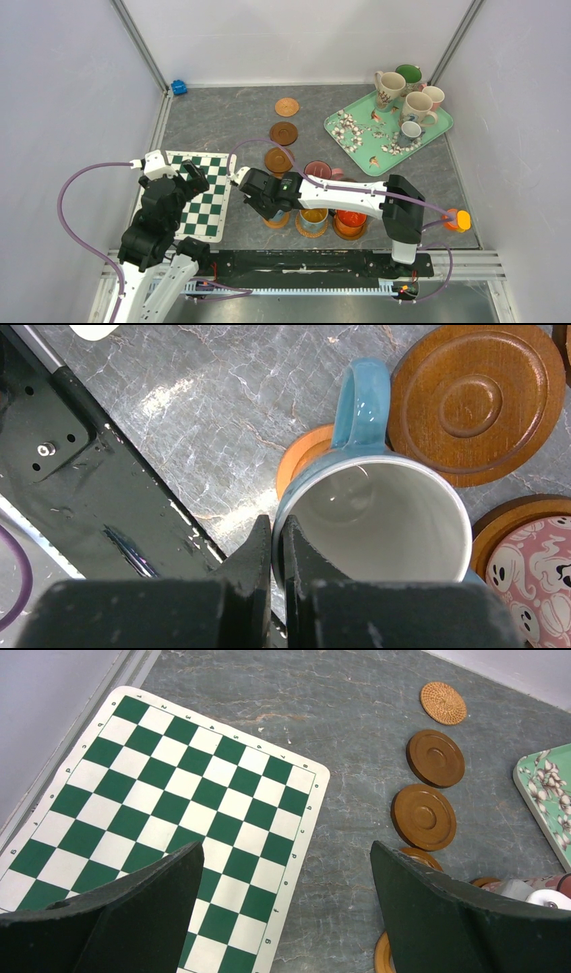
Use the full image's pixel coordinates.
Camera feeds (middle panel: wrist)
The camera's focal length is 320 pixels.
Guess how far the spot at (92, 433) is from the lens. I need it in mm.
229
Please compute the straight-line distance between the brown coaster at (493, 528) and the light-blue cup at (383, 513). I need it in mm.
110
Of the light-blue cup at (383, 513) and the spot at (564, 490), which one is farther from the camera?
spot at (564, 490)
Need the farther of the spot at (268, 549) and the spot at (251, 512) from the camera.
spot at (251, 512)
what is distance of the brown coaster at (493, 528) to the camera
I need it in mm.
233
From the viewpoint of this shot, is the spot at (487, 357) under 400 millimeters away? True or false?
true
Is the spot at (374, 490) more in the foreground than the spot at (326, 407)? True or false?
true
